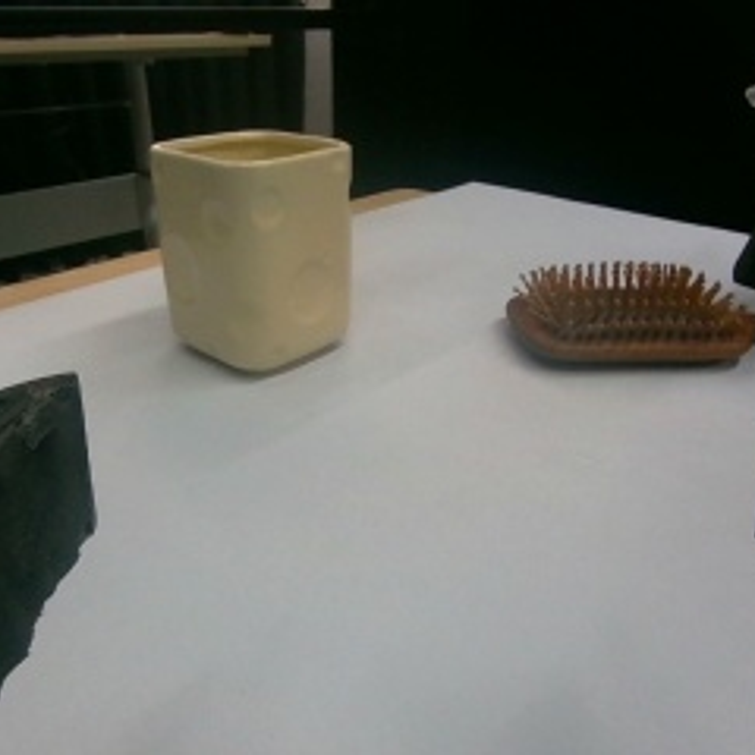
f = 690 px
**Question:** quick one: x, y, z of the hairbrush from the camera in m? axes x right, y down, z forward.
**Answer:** 0.139, -0.039, 0.384

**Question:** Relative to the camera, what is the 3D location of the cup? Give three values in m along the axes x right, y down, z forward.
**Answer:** -0.049, -0.077, 0.311

